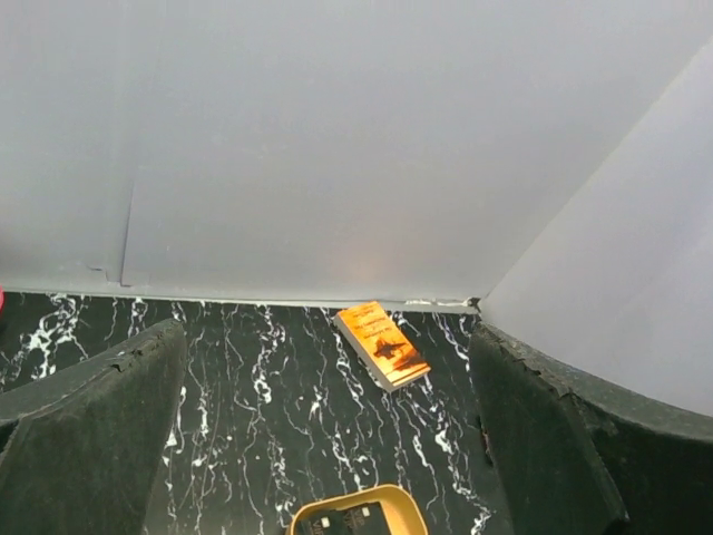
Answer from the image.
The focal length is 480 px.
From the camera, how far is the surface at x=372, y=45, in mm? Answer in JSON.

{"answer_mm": 628}

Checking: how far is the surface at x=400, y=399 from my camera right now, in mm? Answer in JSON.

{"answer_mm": 850}

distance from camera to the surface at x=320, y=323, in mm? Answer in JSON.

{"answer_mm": 904}

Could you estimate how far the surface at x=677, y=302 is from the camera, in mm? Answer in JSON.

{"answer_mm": 769}

